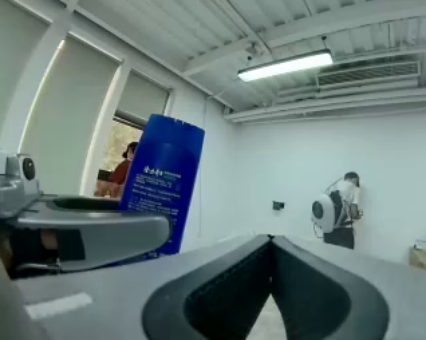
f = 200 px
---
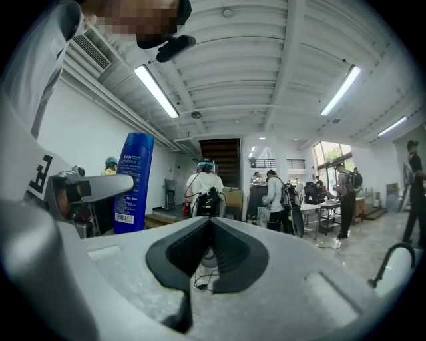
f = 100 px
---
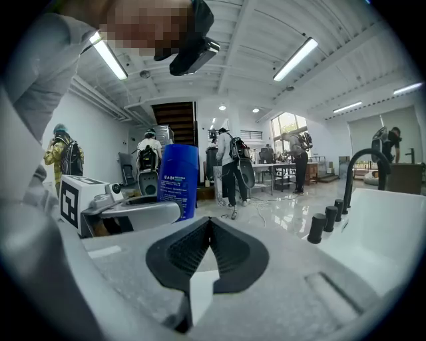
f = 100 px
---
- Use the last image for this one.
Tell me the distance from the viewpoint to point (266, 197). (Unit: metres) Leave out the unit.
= 2.14
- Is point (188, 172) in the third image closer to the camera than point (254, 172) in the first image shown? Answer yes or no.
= Yes
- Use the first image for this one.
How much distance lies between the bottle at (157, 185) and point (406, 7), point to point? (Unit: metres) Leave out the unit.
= 2.08
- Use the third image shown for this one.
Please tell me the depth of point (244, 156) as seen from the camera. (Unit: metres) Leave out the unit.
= 1.54
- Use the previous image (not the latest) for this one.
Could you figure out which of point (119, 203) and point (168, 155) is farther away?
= point (168, 155)
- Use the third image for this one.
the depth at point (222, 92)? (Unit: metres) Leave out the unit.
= 2.34
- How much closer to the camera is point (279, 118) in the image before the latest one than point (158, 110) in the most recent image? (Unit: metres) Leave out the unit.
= 0.73
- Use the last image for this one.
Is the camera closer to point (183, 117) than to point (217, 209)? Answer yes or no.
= No
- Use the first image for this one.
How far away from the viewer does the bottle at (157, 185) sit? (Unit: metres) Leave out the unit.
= 0.16
